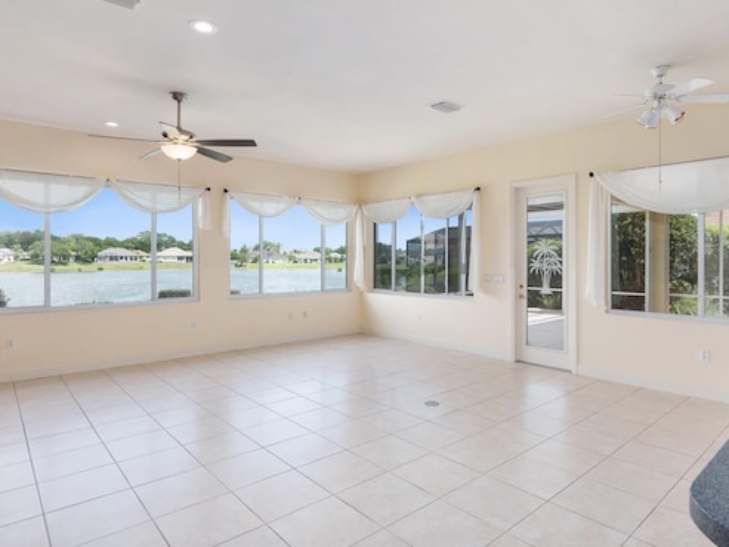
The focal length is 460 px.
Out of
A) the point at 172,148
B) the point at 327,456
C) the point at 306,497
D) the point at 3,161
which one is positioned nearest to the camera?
the point at 306,497

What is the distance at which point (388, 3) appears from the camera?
2.61 m

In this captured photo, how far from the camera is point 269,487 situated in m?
2.87

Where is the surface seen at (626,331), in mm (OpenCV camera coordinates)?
(2797, 618, 4881)

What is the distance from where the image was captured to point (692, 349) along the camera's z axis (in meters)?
4.41

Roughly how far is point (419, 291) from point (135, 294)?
13.3 feet

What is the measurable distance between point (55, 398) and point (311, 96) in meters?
3.79

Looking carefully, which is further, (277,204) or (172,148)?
(277,204)

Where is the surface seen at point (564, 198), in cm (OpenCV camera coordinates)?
(240, -90, 545)

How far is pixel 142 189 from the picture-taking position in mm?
5915

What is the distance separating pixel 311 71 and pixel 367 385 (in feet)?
10.4

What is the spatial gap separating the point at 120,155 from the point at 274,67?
10.5 feet

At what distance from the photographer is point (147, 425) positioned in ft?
12.7

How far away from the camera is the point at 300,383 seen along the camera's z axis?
5069 millimetres

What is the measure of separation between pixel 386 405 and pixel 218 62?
3.23 metres

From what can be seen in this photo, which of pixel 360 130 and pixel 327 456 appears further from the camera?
pixel 360 130

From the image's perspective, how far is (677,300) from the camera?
4.55 m

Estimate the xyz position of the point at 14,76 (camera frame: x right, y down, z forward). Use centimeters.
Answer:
(-286, -162, 378)

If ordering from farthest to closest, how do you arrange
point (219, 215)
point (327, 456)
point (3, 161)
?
1. point (219, 215)
2. point (3, 161)
3. point (327, 456)

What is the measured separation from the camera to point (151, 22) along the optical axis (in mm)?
2884

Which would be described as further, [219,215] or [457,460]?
[219,215]

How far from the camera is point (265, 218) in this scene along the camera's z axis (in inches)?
281

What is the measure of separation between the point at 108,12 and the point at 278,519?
3109mm
